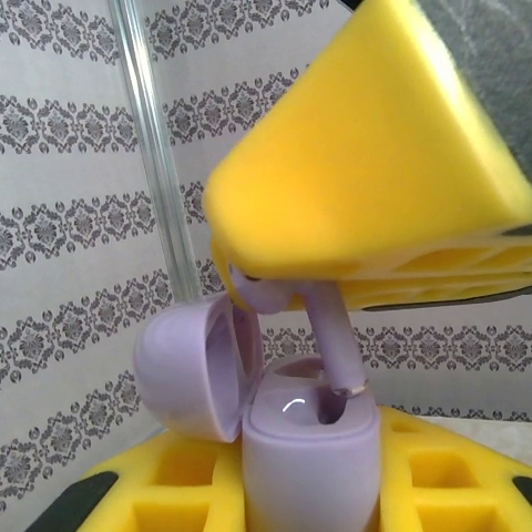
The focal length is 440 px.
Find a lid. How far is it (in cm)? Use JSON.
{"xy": [198, 357], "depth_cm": 6.2}
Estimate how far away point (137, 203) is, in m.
0.717
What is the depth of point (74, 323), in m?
0.598
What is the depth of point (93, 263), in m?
0.631
